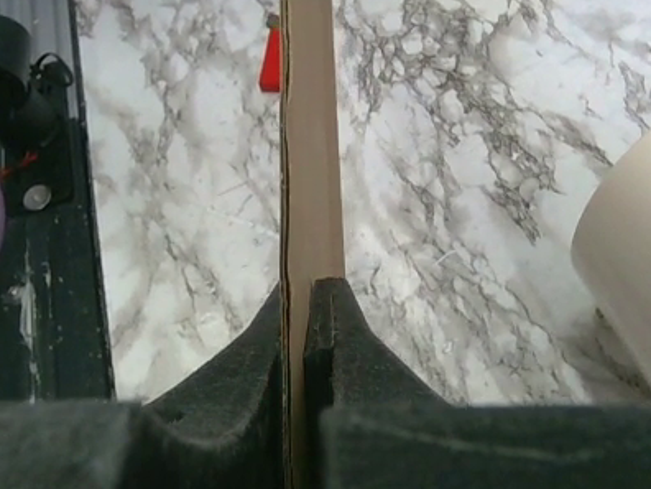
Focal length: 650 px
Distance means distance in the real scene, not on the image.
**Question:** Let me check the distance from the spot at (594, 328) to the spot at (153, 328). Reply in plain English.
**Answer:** Around 14.5 inches.

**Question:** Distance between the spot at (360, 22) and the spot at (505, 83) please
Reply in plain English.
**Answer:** About 7.0 inches.

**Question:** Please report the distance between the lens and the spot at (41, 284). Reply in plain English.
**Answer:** That's 24.2 inches.

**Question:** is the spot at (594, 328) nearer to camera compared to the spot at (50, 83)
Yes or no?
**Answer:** yes

